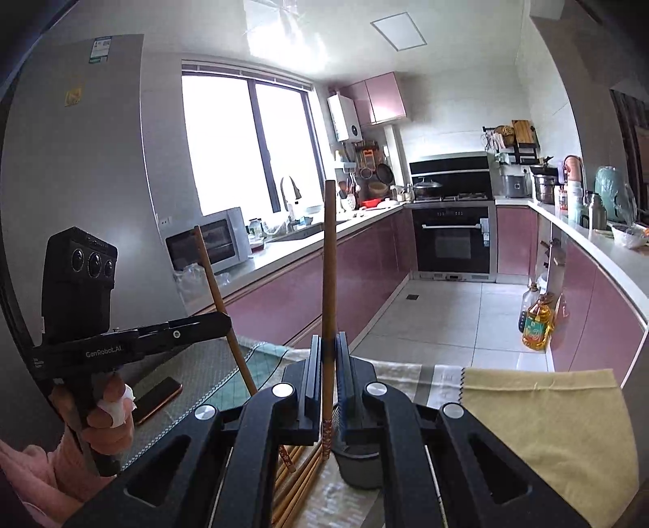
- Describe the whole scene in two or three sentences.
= A wide-angle view shows a kitchen with glossy purple-red cabinets, pale counters, a built-in oven and a bright window. In front, a black gripper holds a thin brown stick above a table covered with patterned cloth, near a dark container with more sticks. On the left, a hand grips a black handheld device beside a tall grey appliance.
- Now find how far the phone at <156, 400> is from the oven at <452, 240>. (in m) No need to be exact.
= 2.4
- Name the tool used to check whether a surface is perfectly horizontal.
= A spirit level
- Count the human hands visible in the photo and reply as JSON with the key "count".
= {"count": 1}
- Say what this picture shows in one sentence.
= A black gripper holds a thin brown stick upright over a cloth-covered table in a kitchen.
